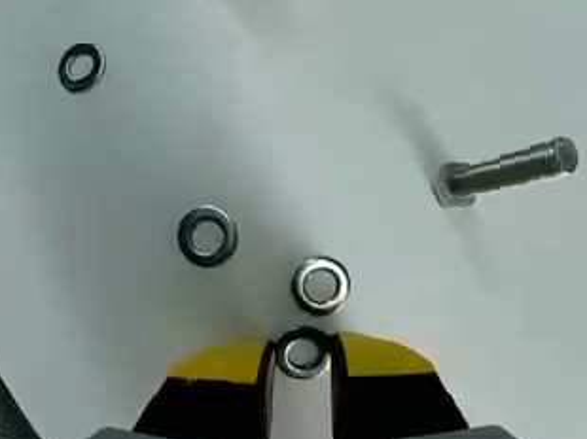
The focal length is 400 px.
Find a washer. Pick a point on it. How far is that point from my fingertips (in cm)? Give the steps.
Where the fingertips would meet: pixel (315, 326), depth: about 12.8 cm
Washer: pixel (201, 216), depth: about 12.7 cm
Ahead = object depth - fingertip depth = 12.7 - 12.8 = -0.1 cm
Right of the fingertips: about -3.8 cm
Down from the fingertips: about -3.8 cm
Total distance = sqrt(ahead^2 + right^2 + down^2) = sqrt((-0.1)^2 + (-3.8)^2 + (-3.8)^2) = 5.4 cm
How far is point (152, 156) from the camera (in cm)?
13.0
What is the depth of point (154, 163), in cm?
13.0
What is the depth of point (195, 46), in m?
0.137
